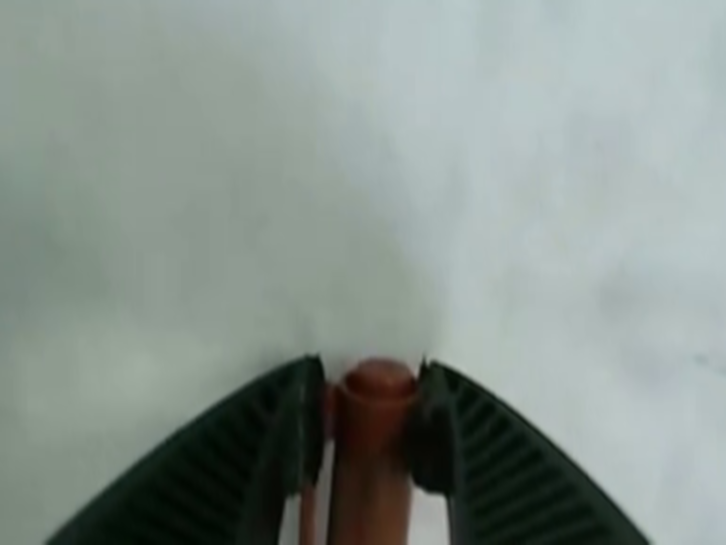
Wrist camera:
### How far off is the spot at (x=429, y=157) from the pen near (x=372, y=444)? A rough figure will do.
2 inches

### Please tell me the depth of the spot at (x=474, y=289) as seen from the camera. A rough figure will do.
6 inches

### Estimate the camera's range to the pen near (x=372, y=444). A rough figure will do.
5 inches

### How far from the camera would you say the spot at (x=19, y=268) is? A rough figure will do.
6 inches

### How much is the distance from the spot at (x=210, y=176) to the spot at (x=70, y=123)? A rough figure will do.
1 inch

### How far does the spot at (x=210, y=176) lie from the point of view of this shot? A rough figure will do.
5 inches

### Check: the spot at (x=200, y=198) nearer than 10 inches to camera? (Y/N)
Y

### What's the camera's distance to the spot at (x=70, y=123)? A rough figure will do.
5 inches

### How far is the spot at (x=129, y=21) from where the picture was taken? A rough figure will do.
5 inches

